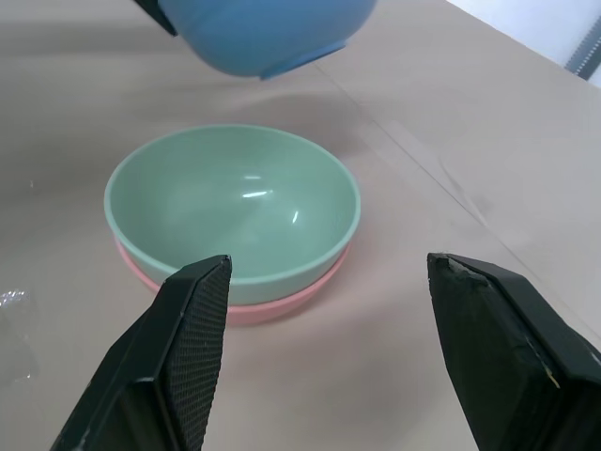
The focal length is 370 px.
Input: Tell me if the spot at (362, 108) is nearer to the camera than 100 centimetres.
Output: yep
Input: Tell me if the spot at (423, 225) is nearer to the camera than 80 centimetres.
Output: yep
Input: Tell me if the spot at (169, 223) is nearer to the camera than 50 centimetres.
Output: yep
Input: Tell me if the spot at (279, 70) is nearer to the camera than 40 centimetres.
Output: yep
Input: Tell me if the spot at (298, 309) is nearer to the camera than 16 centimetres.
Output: nope
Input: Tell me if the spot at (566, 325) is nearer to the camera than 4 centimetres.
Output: nope
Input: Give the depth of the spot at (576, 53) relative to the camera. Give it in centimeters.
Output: about 79 centimetres
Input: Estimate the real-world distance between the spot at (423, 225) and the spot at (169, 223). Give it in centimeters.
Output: about 21 centimetres
